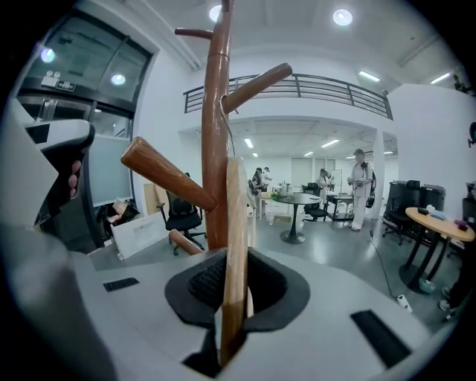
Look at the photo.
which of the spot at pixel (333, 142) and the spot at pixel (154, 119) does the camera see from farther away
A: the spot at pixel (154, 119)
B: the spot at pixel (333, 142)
B

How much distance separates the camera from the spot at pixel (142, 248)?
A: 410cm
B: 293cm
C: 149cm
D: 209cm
C

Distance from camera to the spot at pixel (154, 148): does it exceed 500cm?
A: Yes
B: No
B

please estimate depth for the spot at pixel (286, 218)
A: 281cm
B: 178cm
A

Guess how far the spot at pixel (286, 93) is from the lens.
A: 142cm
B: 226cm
B

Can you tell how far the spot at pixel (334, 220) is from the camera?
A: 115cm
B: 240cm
B

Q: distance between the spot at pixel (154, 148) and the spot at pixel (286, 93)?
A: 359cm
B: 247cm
A

